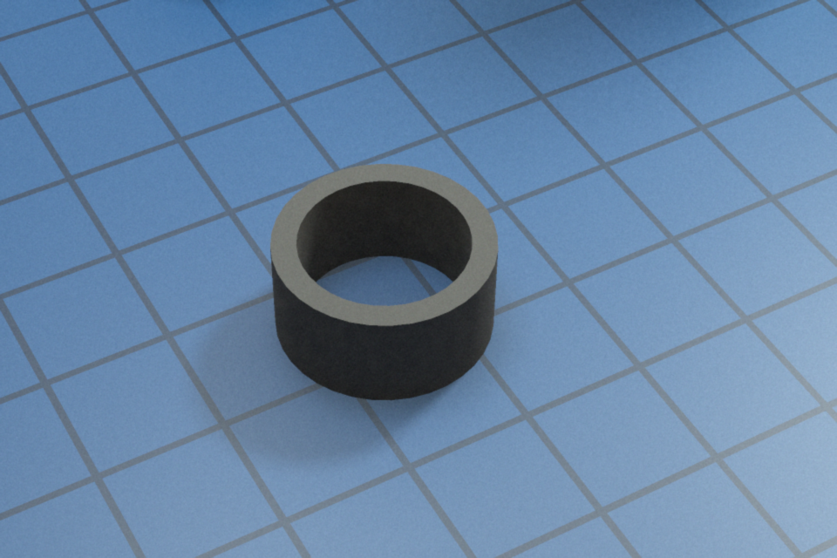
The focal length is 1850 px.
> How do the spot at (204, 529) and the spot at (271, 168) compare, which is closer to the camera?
spot at (204, 529)
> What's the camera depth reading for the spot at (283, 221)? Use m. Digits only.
0.80
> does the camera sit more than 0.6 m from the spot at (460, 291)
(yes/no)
Yes
